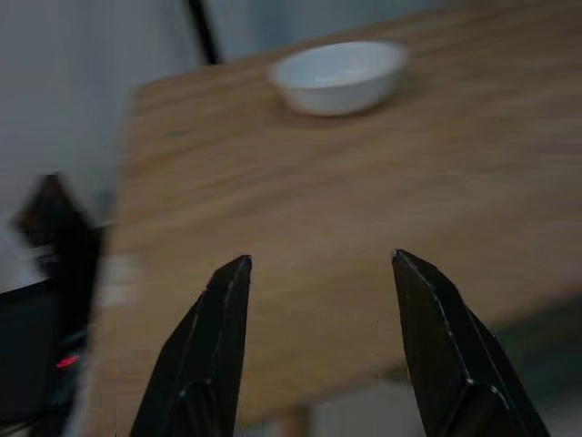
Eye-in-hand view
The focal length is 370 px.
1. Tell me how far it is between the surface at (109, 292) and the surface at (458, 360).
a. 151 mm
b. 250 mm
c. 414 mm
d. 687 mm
b
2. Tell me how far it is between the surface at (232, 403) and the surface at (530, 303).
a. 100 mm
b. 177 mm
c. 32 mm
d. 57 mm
b
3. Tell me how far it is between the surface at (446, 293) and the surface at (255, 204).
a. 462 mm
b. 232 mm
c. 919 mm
b
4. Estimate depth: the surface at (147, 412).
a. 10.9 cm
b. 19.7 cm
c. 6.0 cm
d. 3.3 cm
c
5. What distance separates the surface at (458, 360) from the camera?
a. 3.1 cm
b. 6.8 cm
b
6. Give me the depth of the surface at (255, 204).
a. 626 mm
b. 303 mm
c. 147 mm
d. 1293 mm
b
